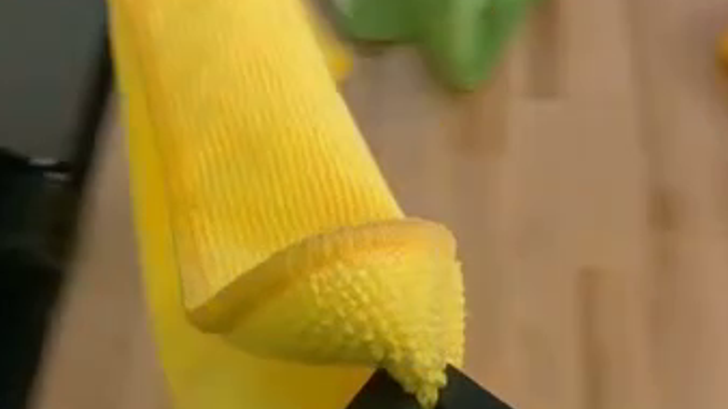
Input: Taking point (x=640, y=388) as the closer one, how much farther is point (x=371, y=128)? Reply in plain English.
Output: By about 8.5 centimeters.
Input: Need depth of point (x=91, y=140) from the camera. Reply in plain English.
Output: Roughly 47.9 centimeters from the viewpoint.
Input: Please tell me the depth of point (x=425, y=132) as seen from the camera. Reply in plain English.
Output: Estimated at 48.8 centimeters.
Input: Tell me the distance from the viewpoint to point (x=675, y=332). Reply in plain English.
Output: 42.1 centimeters, roughly.
Input: How much is the distance from point (x=91, y=140) to point (x=474, y=188)? Reply in plain English.
Output: They're about 25.9 centimeters apart.
